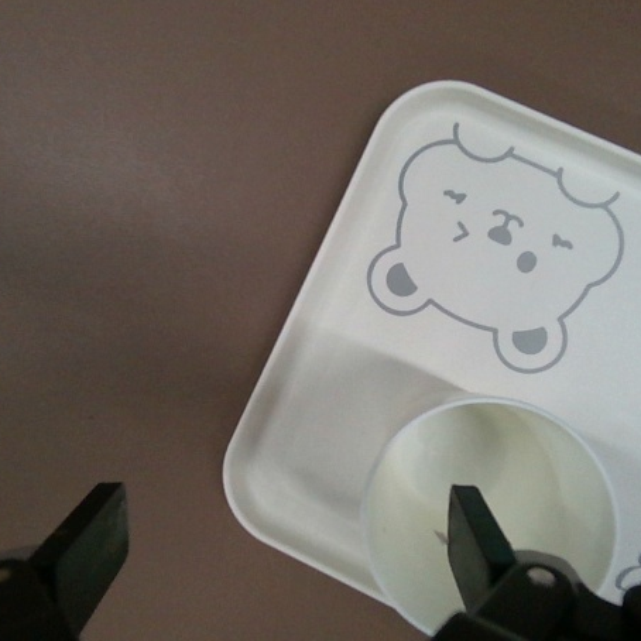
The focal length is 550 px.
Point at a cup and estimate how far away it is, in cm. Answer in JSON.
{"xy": [545, 486], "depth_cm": 22.3}
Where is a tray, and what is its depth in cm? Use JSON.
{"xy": [510, 256], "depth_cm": 24.2}
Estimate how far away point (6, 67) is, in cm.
27.0
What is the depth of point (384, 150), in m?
0.24
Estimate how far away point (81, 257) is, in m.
0.27
